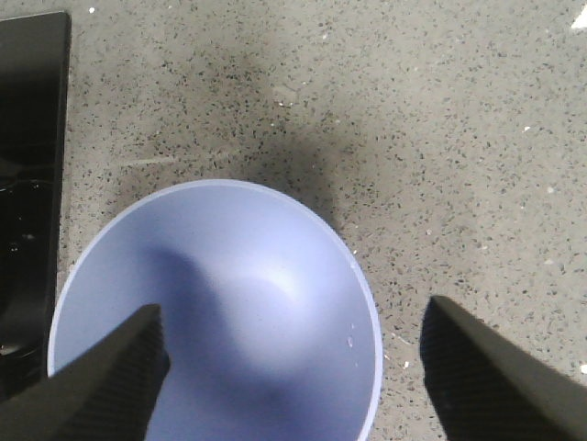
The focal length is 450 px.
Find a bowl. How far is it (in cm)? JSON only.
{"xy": [261, 293], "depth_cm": 25.7}
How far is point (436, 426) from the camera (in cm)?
24.0
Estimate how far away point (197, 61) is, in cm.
30.4
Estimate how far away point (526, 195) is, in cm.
25.5
